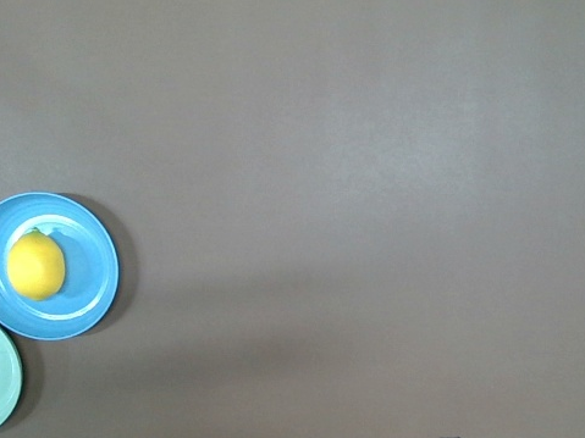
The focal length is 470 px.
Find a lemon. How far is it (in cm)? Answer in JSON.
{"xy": [36, 264], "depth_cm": 57.9}
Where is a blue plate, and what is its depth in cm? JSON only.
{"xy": [88, 287], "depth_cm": 63.5}
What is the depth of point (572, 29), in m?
0.597
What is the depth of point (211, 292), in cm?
64.6
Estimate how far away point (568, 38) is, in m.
0.598
